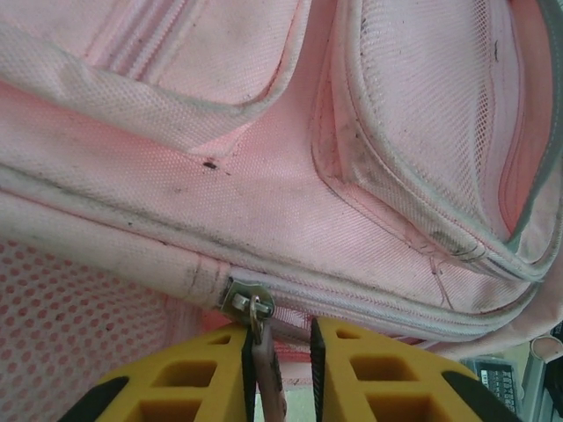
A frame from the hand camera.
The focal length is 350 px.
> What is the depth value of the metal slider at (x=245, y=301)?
0.081 m
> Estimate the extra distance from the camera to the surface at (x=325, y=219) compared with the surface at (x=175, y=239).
0.023 m
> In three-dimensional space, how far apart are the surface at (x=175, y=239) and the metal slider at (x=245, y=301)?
0.022 m
